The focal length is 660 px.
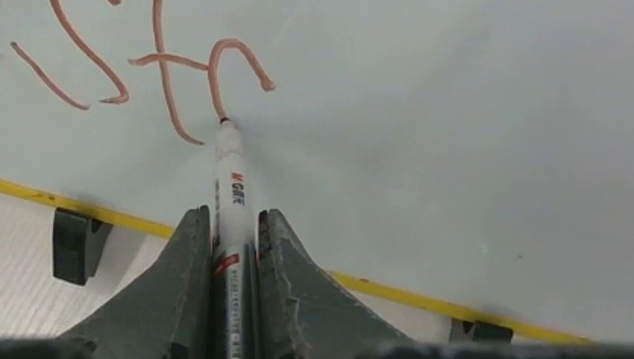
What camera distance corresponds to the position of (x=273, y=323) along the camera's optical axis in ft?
0.303

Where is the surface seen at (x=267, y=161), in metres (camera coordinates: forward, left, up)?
(0.218, 0.017, 0.006)

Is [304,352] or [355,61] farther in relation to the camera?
[355,61]

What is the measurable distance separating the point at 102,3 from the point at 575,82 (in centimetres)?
13.9

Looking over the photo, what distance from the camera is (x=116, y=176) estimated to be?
0.748 feet

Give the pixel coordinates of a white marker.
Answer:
(229, 199)

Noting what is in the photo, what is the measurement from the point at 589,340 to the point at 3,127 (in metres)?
0.223

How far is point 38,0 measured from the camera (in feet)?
0.625

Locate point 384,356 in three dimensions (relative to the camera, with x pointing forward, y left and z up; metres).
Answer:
(0.036, -0.003, -0.009)

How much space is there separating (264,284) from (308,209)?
0.118m

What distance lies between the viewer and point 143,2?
0.188 meters

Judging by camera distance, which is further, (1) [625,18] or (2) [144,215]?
(2) [144,215]

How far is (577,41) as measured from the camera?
184mm

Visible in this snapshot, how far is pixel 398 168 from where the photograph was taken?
8.46 inches

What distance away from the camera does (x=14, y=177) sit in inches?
9.18

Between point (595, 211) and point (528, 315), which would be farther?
point (528, 315)

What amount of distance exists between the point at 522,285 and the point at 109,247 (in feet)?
0.519

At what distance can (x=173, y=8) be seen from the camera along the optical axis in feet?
0.618
